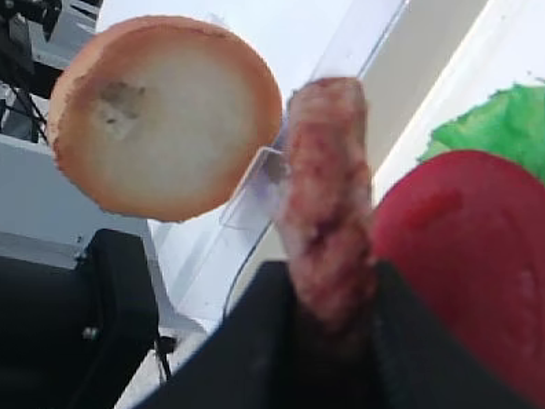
closest to cam between the spot at (32, 349) and the patty at (328, 201)?
the patty at (328, 201)

So how much further back is the spot at (504, 22) than the spot at (441, 276), then? (in m)
roughly 0.044 metres

Hey, which is nearer the camera, the spot at (267, 58) or the spot at (134, 265)?
the spot at (267, 58)

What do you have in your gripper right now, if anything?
I'm holding a brownish-red piece that looks like a meat patty seen edge-on.

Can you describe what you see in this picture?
A dark gripper holds a brownish-red, meat-like piece in front of a round bun-like item, a smooth red rounded object and something green and leafy on a pale surface.

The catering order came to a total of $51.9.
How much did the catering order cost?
$51.9

